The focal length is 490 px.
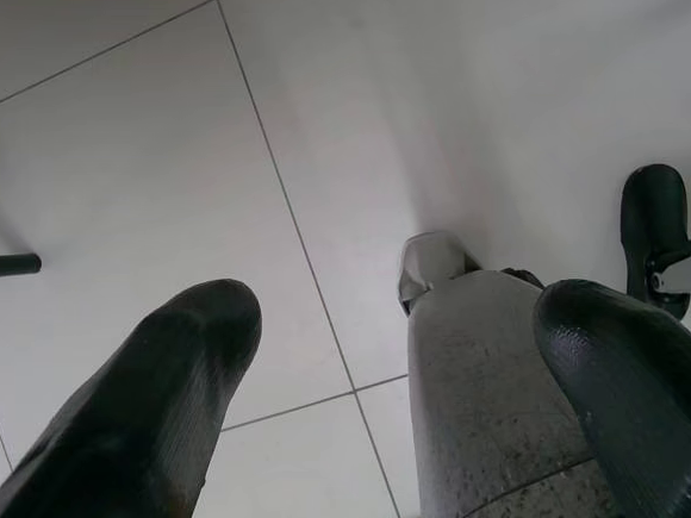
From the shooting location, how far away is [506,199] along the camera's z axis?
57.6cm

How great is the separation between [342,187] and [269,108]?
13.7cm

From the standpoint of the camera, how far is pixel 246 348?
95 mm

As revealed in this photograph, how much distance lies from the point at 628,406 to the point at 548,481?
29 mm

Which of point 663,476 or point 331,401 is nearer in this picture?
point 663,476

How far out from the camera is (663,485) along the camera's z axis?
6.4cm

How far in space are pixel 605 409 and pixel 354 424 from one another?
23.98 inches

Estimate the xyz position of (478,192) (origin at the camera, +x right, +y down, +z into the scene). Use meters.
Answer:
(0.162, -0.081, 0.580)

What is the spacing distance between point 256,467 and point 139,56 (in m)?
0.58

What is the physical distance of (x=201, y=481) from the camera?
0.08 m

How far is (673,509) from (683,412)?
0.55 inches

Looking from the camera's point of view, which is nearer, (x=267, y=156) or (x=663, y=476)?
(x=663, y=476)

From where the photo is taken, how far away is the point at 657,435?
6.4 centimetres

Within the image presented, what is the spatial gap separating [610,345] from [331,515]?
0.69 m

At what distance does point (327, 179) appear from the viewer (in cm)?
61.2

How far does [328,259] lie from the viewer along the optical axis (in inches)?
24.62

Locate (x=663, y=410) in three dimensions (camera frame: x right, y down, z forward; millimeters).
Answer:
(43, 20, 63)

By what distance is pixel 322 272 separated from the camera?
0.63 m

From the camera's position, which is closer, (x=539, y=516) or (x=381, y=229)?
(x=539, y=516)

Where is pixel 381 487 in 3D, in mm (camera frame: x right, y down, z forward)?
(50, 309, 654)

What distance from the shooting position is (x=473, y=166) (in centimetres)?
57.8
